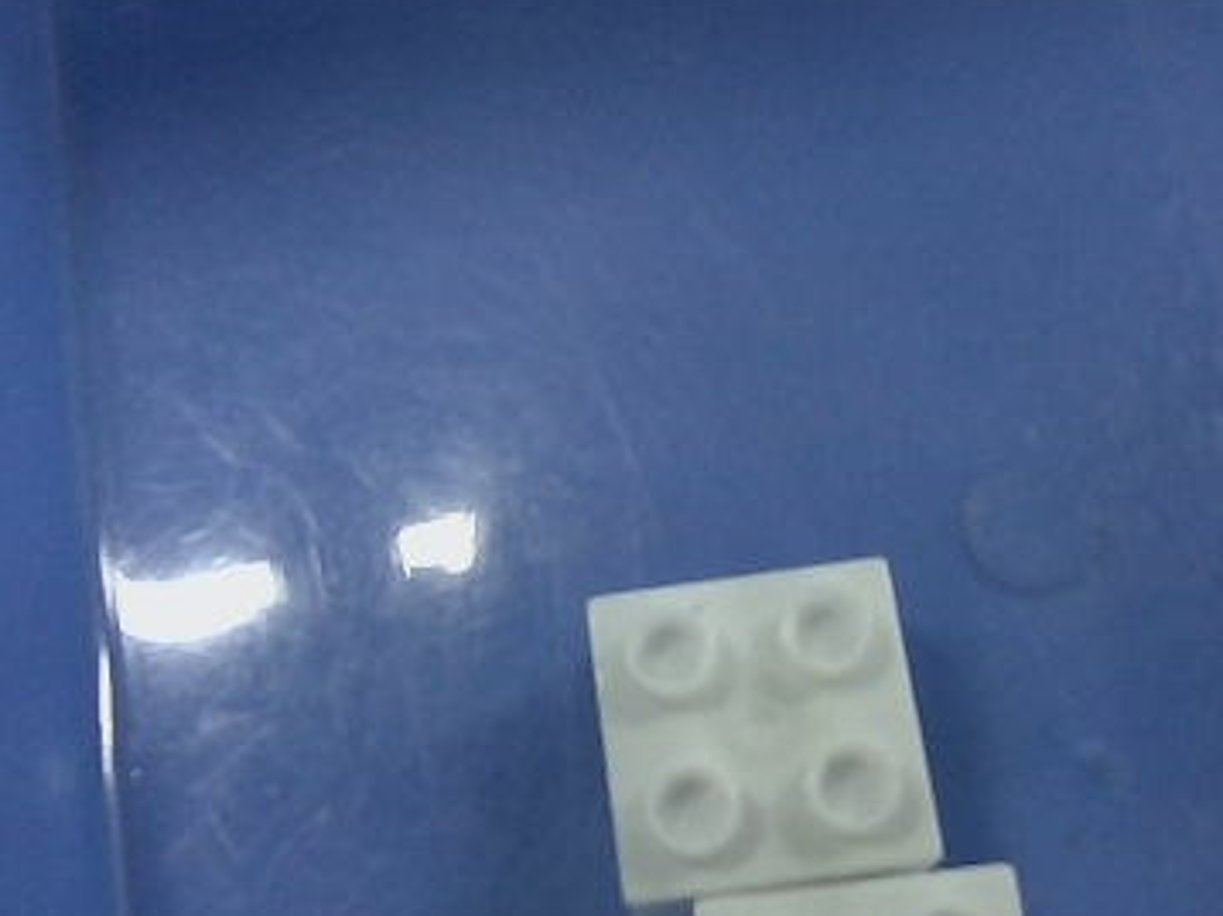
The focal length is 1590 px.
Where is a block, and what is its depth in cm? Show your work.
Pixel: (760, 729)
Edges: (605, 762), (916, 714)
Size in pixels = √((916 − 605)² + (762 − 714)²) = 315 px
True size ≈ 3.2 cm
Depth = focal length × true size ÷ size in pixels = 1590 × 3.2 ÷ 315 = 16.2 cm
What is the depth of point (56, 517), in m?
0.190
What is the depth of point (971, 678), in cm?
18.5
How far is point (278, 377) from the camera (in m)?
0.198
